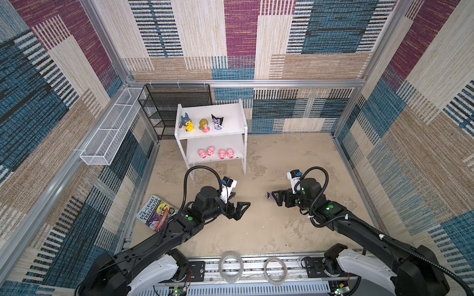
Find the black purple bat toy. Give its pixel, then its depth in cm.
(217, 121), 74.6 cm
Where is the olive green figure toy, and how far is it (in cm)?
(203, 122), 75.2 cm
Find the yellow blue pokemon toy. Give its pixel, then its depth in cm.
(186, 122), 75.0 cm
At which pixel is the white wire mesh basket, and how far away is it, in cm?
(101, 149), 71.7 cm
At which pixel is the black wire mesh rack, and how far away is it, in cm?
(161, 102), 106.4 cm
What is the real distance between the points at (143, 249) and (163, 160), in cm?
72.1
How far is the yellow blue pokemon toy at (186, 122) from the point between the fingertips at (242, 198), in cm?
38.7
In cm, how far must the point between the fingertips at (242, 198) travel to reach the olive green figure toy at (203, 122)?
34.9
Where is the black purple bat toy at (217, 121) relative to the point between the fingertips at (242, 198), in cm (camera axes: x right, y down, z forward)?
-9.8, -31.5, -3.3
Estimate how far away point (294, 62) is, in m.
0.906
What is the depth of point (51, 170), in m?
0.567
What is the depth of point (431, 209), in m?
0.652
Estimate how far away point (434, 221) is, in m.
0.643
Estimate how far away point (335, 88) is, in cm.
102.7
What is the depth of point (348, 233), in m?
0.544
